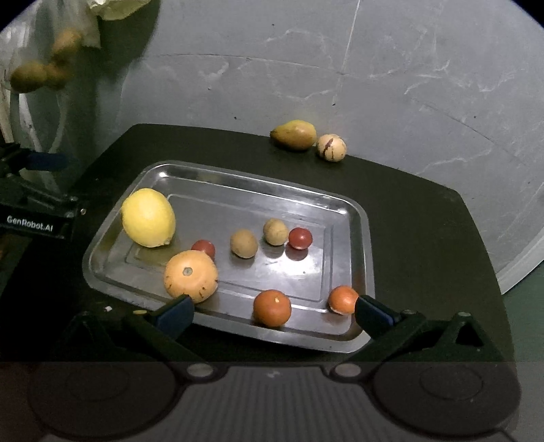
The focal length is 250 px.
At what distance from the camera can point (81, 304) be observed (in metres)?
0.194

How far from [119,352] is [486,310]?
0.404m

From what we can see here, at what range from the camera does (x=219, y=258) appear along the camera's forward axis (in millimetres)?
256

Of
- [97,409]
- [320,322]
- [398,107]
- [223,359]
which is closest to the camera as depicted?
[97,409]

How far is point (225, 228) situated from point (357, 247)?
153 millimetres

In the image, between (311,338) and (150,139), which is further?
(150,139)

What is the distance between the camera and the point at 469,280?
0.951ft

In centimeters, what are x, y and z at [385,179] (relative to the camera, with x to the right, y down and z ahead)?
(18.2, -9.6, 39.6)

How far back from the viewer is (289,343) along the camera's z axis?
0.197 metres

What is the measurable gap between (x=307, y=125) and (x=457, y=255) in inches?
12.18

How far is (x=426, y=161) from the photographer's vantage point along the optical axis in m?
0.411

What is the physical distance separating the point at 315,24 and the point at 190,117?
0.859 feet

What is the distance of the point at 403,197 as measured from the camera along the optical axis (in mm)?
376

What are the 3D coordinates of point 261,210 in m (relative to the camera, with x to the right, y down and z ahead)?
(-0.021, -0.032, 0.306)

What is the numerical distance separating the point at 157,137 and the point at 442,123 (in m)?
0.499

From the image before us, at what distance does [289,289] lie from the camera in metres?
0.246

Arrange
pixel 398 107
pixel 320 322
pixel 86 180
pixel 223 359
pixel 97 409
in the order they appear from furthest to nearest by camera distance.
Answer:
1. pixel 398 107
2. pixel 86 180
3. pixel 320 322
4. pixel 223 359
5. pixel 97 409

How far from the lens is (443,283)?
0.280m

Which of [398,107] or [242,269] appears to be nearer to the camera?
[242,269]

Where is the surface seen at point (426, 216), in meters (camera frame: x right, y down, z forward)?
(0.238, -0.033, 0.357)

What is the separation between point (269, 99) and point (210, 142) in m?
0.119

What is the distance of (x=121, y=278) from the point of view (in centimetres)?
22.1

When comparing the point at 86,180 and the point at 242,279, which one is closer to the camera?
the point at 242,279
